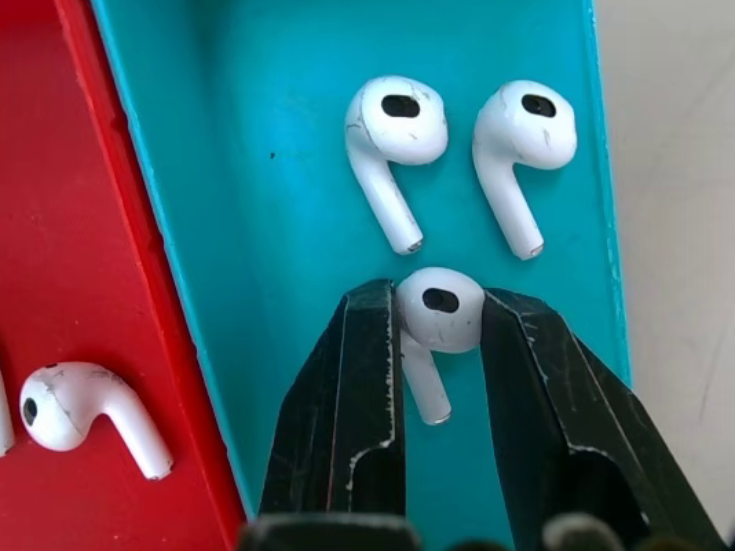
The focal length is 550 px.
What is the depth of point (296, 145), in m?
0.109
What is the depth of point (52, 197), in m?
0.117
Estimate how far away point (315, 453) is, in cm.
6.1
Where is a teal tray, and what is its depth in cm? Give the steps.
Location: (242, 44)
Edges: (161, 228), (601, 96)
Size in the image = sqrt((601 - 161)**2 + (228 - 96)**2) = 459 px
Physical size ~ 8.3 cm
Distance = focal length * physical size / size in the image = 550 * 8.3 / 459 = 9.9 cm
